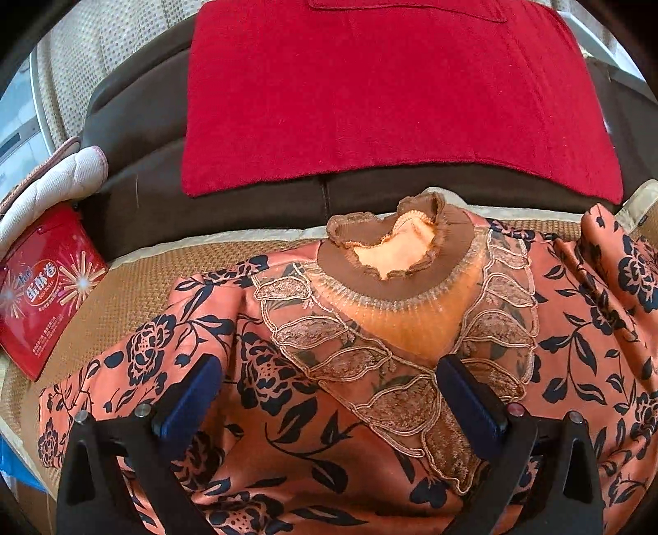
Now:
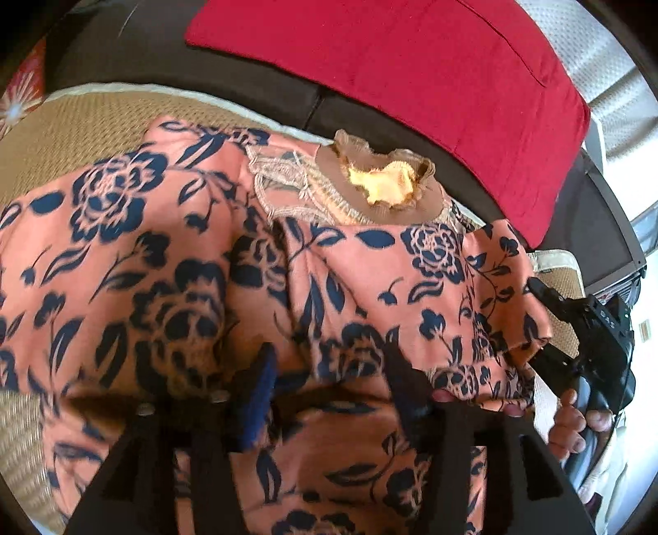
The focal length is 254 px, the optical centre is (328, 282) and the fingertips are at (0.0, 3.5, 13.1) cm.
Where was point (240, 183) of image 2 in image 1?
[246, 315]
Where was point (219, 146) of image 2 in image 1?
[209, 293]
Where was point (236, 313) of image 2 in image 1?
[238, 432]
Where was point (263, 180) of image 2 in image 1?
[267, 303]
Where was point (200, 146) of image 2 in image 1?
[194, 300]
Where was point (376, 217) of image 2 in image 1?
[392, 293]
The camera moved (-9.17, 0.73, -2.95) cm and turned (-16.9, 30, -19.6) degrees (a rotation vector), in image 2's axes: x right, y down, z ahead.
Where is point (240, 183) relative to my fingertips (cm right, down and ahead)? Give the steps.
Same point in image 1: (246, 315)
Lens distortion: noticeable, but triangulation still works here
Corrected for the turn = (246, 315) rotated by (16.9, -30, 19.6) degrees = (49, 163)
Shift in x = 49 - 240 = -191 px
Pixels from centre = 49 - 328 = -279 px
Depth = (focal length * move right - pixels from centre * move ahead) / shift = (254 * (-9.17) - (-279) * (-2.95)) / (-191) = (-2329.18 - 823.05) / (-191) = -3152.23 / (-191) = 16.5 cm
Right of the camera ~ -6.4 cm
Down from the camera ~ -7.1 cm
Offset = (right, down, depth) - fingertips = (-6.4, -7.1, 16.5) - (0.0, 3.5, 13.1) = (-6.4, -10.6, 3.4) cm
Would the fingertips close on that exact spot? no
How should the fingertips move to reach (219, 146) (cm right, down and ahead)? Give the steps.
Same point in image 1: (209, 293)
Lens distortion: noticeable, but triangulation still works here
Corrected for the turn = (209, 293) rotated by (16.9, -30, 19.6) degrees = (-33, 95)
Shift in x = -33 - 219 = -252 px
Pixels from centre = -33 - 328 = -361 px
Depth = (focal length * move right - pixels from centre * move ahead) / shift = (254 * (-9.17) - (-361) * (-2.95)) / (-252) = (-2329.18 - 1064.95) / (-252) = -3394.13 / (-252) = 13.5 cm
Right of the camera ~ -7.0 cm
Down from the camera ~ -8.7 cm
Offset = (right, down, depth) - fingertips = (-7.0, -8.7, 13.5) - (0.0, 3.5, 13.1) = (-7.0, -12.2, 0.4) cm
Would the fingertips close on that exact spot? no
